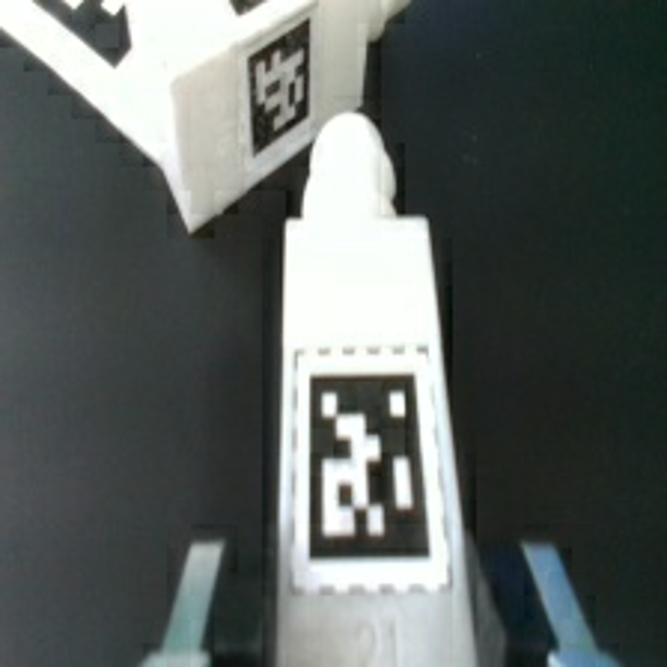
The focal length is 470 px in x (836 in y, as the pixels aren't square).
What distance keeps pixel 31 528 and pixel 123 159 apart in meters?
0.07

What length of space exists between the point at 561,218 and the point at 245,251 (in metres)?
0.10

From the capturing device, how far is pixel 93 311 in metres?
0.12

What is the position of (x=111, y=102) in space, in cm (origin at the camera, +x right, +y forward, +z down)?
(-7.2, 15.0, -4.0)

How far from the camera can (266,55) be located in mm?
128

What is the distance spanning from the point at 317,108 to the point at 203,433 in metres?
0.07

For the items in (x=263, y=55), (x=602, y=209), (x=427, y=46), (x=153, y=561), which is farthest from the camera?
(x=427, y=46)

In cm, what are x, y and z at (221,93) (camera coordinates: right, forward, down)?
(-3.1, 12.4, -3.5)

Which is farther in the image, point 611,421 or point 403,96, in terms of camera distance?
point 403,96

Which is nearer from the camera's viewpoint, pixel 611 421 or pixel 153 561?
pixel 153 561

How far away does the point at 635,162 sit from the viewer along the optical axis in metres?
0.17

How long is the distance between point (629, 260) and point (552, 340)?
3.6 cm

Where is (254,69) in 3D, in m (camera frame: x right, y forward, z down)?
(-0.023, 0.128, -0.039)

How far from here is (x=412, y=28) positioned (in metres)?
0.18

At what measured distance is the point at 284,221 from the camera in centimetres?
14.1

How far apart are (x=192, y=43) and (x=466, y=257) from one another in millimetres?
84

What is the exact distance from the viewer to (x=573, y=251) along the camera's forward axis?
0.15m

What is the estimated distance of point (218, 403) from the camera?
118 mm

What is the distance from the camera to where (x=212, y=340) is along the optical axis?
12.5 cm

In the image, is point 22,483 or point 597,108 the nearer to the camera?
point 22,483

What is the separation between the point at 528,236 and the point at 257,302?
0.09m

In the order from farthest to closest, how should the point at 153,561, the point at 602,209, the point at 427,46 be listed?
1. the point at 427,46
2. the point at 602,209
3. the point at 153,561

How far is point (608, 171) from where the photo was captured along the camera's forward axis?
16.2cm
